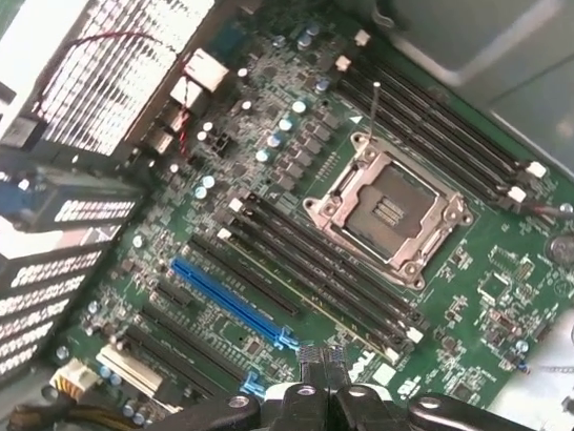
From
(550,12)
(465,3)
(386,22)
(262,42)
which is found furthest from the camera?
(262,42)

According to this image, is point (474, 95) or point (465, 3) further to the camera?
point (474, 95)

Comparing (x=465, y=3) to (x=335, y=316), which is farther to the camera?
(x=335, y=316)

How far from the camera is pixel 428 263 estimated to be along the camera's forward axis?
0.947ft

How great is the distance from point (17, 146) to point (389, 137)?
21.7cm

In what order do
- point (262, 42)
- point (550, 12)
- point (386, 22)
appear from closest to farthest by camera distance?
1. point (550, 12)
2. point (386, 22)
3. point (262, 42)

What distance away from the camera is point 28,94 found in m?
0.15

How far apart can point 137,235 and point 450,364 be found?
243 millimetres

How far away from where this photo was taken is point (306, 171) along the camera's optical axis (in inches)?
11.45

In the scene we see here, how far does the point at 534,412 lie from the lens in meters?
0.30

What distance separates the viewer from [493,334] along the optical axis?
28.7 centimetres

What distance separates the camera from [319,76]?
0.29 m

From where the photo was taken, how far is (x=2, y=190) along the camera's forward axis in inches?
6.90

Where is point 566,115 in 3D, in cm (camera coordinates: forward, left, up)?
(22.6, -15.5, 5.6)

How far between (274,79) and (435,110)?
0.372 feet

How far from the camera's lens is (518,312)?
0.29 meters

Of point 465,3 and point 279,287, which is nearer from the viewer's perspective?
point 465,3

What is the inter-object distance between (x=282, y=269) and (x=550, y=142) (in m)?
0.20

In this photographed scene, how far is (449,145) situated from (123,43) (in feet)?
0.69

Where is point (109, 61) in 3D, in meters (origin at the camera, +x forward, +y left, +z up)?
(0.202, 0.085, 0.074)

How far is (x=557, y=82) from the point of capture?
20.8cm

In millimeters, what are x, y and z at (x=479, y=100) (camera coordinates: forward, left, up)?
(273, -128, 76)

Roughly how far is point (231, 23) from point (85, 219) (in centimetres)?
15.9
